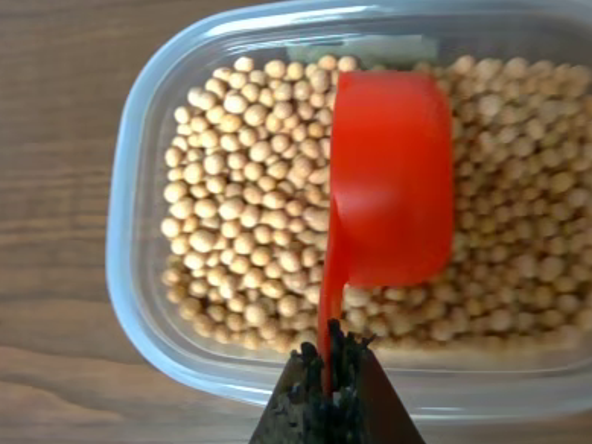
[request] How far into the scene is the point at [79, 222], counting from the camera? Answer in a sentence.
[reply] By my estimate, the point at [79, 222] is 23.6 cm from the camera.
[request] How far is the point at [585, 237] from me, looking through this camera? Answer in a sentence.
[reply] The picture puts the point at [585, 237] at a depth of 14.3 cm.
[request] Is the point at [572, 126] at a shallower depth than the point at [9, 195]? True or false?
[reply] True
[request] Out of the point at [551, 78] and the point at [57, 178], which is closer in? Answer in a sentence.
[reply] Of the point at [551, 78] and the point at [57, 178], nearest the camera position is the point at [551, 78].
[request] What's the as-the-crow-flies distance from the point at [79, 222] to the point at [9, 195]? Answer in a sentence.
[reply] The vector from the point at [79, 222] to the point at [9, 195] has a length of 4.2 cm.
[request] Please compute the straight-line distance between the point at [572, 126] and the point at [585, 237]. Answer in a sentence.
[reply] The segment joining the point at [572, 126] and the point at [585, 237] has a length of 3.4 cm.
